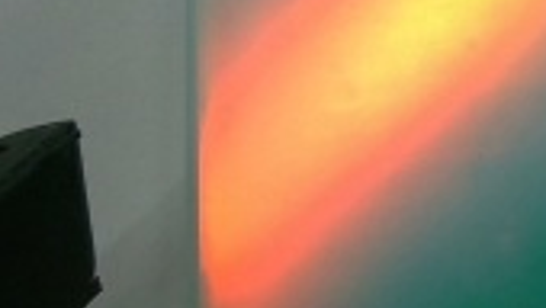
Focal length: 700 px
* **the case at pixel <438, 62> observed depth:** 4.7 inches
* **real distance the surface at <210, 261> to the case at pixel <438, 62>:** 2.0 inches
* **camera-to-surface at <325, 17> distance:** 4.9 inches
* **point-to-point distance the surface at <509, 235>–the surface at <293, 56>:** 1.9 inches
